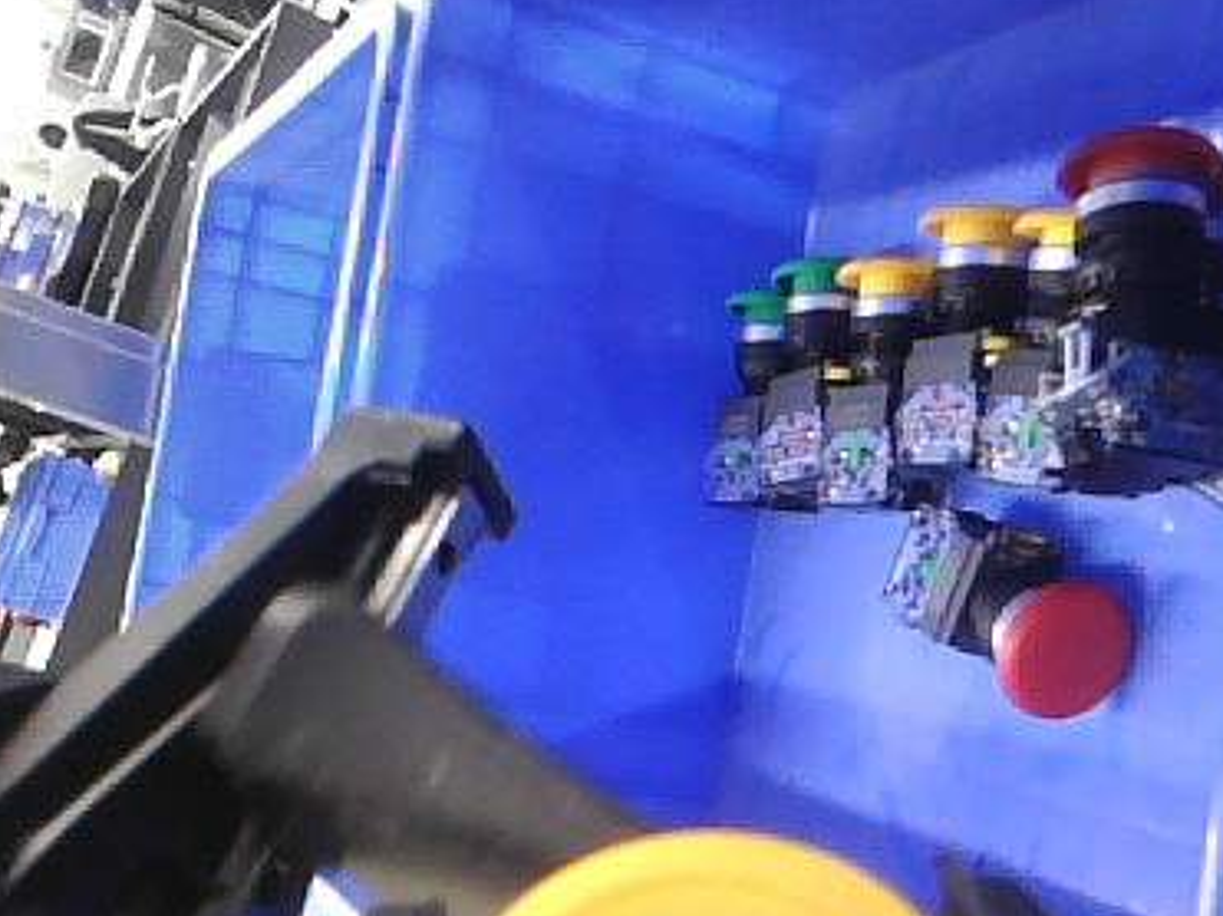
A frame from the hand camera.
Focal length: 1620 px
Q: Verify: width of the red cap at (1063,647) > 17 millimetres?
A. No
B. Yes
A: B.
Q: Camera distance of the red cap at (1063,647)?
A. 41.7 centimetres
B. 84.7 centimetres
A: A.
